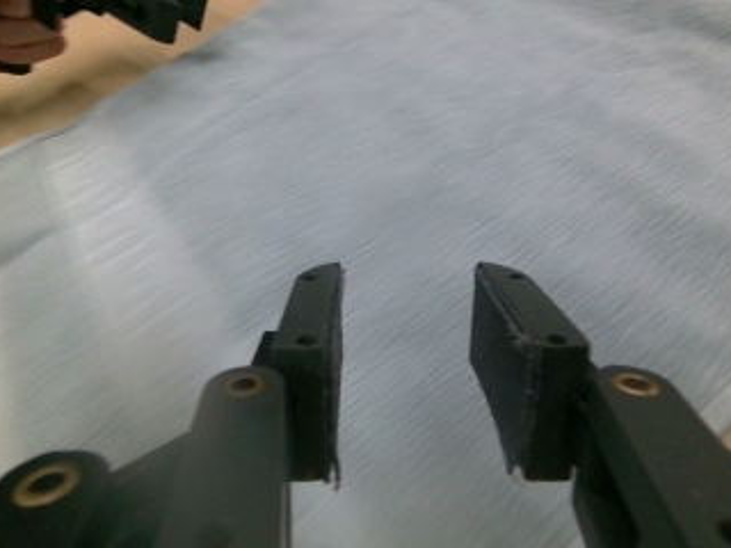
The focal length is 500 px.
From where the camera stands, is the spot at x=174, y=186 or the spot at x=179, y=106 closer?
The spot at x=174, y=186.
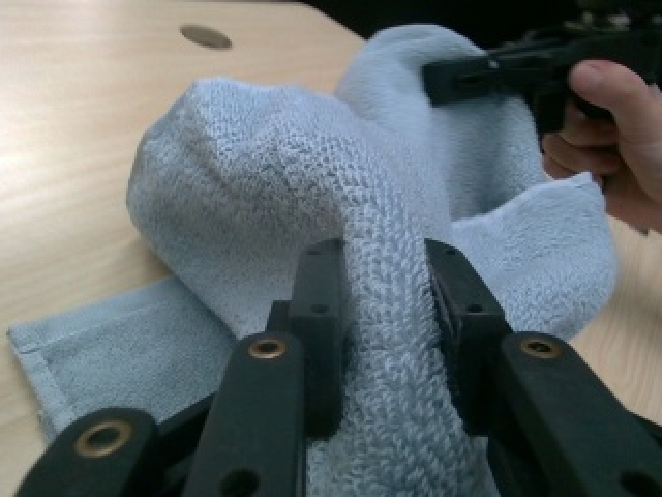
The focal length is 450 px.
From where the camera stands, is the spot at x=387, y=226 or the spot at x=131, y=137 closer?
The spot at x=387, y=226.
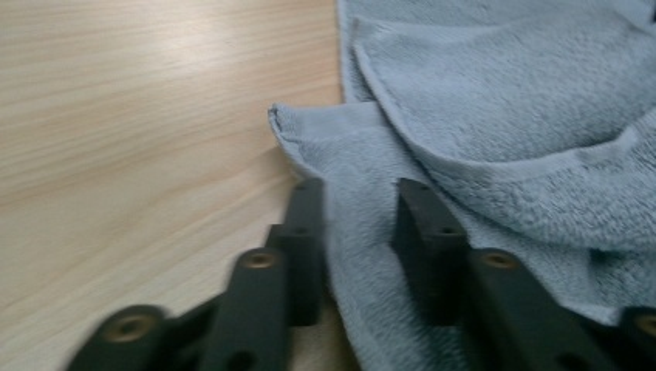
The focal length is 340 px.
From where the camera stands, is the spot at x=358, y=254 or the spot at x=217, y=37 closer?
The spot at x=358, y=254.
